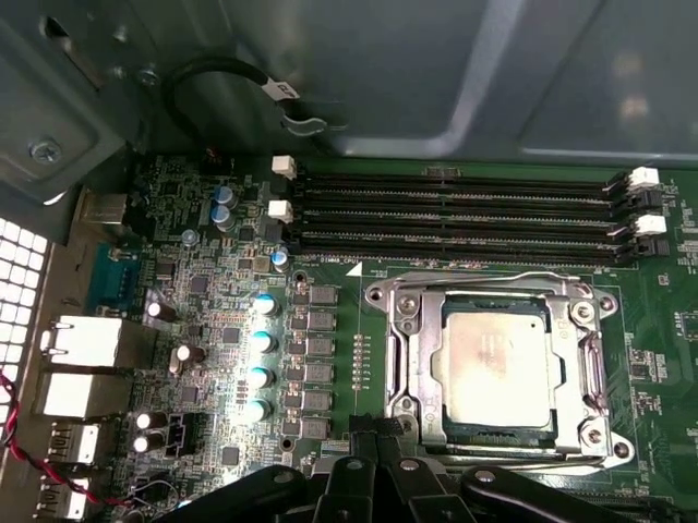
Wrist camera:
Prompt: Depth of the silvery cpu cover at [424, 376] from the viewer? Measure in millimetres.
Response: 164 mm

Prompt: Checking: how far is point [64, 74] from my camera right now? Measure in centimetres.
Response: 11.7 cm

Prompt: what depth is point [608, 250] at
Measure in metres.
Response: 0.178 m

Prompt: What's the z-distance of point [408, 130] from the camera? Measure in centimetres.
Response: 18.2 cm

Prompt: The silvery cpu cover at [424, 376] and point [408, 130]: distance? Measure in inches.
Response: 4.0 in

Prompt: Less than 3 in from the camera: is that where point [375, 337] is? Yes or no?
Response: no

